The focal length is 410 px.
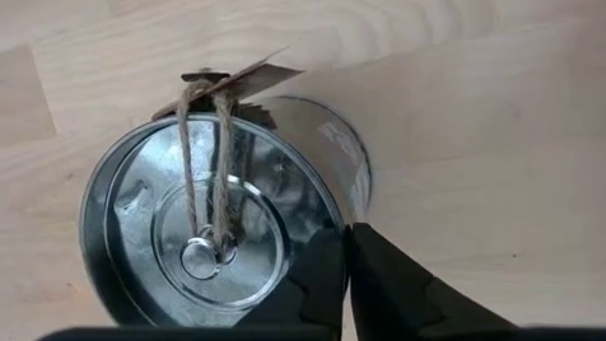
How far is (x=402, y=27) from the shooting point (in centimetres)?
15.9

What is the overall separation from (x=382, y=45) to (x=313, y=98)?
0.034m

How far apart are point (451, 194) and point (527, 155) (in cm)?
3.2

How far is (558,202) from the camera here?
0.524 ft

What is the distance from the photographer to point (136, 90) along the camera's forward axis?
186 mm

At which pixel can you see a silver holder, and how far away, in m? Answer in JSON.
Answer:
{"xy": [261, 209], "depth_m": 0.102}

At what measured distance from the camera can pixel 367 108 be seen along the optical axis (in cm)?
16.7

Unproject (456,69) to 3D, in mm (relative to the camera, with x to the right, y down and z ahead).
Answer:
(59, -39, 158)

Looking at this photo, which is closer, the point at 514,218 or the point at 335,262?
the point at 335,262

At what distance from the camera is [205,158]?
10.3 centimetres

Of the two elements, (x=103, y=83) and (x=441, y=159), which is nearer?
(x=441, y=159)

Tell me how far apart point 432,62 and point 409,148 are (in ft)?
0.112

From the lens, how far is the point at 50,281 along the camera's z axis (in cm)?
21.6

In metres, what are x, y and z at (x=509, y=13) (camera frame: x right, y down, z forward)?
(0.076, -0.058, 0.151)

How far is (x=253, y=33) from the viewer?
17.1 cm

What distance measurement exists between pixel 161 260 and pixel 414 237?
10.6 cm

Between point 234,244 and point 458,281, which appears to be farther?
point 458,281

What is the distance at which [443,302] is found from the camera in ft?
0.211
